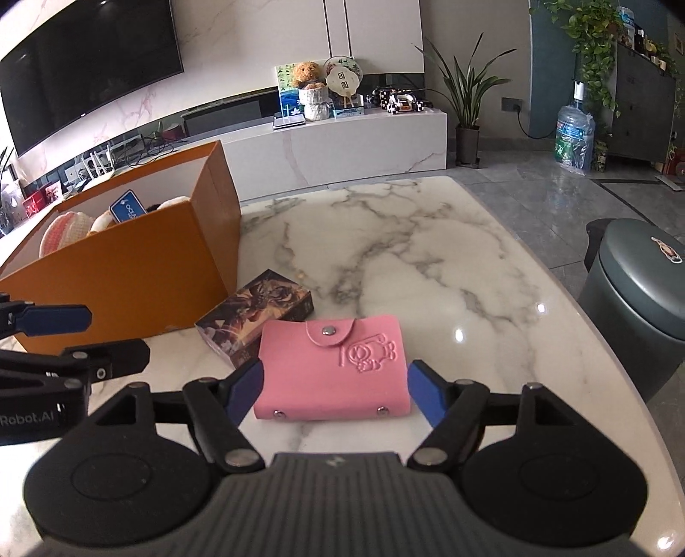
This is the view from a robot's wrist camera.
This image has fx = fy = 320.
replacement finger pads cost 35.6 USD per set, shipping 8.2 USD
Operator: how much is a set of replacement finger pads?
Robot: 35.6 USD
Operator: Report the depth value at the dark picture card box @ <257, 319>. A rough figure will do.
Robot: 24 cm
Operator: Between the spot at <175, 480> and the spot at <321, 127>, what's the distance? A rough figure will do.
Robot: 144 cm
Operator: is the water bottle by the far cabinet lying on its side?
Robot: No, it's standing upright.
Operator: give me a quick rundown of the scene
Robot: A gripper is reaching over a marble-look table with a snap-closure wallet between its jaws, next to a small picture box and a larger open box of items. Behind it is a living area with a wall-mounted TV, a low console with ornaments, and some potted plants.
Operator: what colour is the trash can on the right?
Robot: The trash can is grey.
